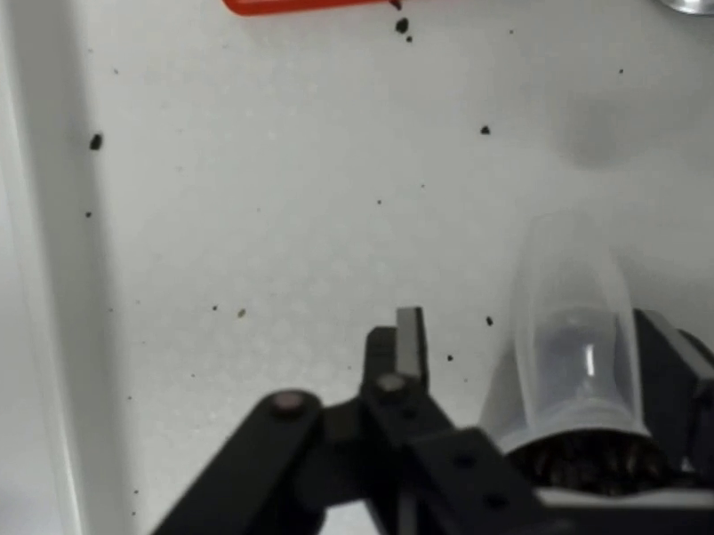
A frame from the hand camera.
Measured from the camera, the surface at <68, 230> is 26.8 cm away.
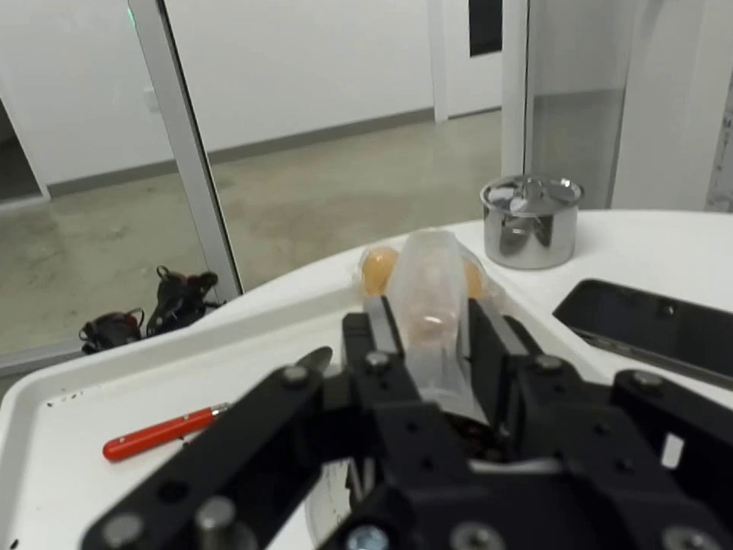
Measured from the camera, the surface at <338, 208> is 242.7 cm away.
